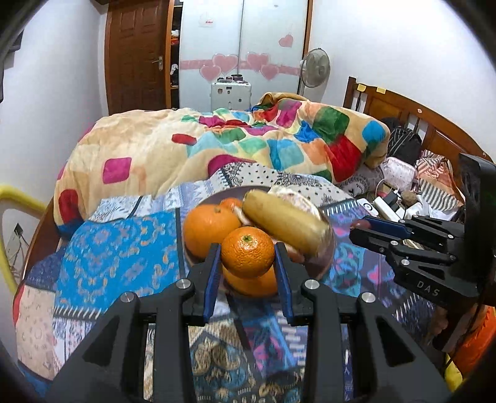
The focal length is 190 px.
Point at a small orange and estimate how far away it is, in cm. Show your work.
Pixel: (247, 252)
Endpoints: (221, 252), (274, 252)
Size in pixels = 274 - 221 = 53 px
Actual size ≈ 3.1 cm
Depth = focal length × actual size / size in pixels = 190 × 3.1 / 53 = 11.1 cm
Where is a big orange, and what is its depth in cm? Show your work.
Pixel: (209, 223)
Endpoints: (185, 245), (226, 208)
Size in pixels = √((226 - 185)² + (245 - 208)²) = 55 px
Actual size ≈ 6.0 cm
Depth = focal length × actual size / size in pixels = 190 × 6.0 / 55 = 20.7 cm
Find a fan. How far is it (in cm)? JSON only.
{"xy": [316, 64], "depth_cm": 135.6}
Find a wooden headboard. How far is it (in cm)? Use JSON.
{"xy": [398, 105], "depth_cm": 91.4}
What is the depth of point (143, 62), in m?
1.652
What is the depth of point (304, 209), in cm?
25.7
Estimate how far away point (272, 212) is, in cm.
19.3
